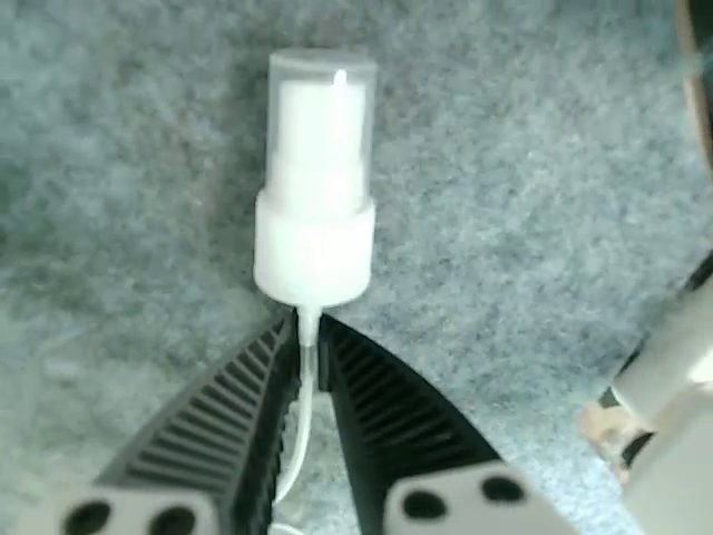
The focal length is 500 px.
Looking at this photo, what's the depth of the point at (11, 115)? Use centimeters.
roughly 10.1 centimeters

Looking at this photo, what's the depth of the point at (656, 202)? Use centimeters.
roughly 13.4 centimeters

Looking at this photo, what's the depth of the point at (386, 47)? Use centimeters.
roughly 10.6 centimeters

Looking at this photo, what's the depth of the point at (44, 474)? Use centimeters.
roughly 14.3 centimeters

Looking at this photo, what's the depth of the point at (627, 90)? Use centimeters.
roughly 11.8 centimeters

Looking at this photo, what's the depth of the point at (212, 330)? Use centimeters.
roughly 13.0 centimeters

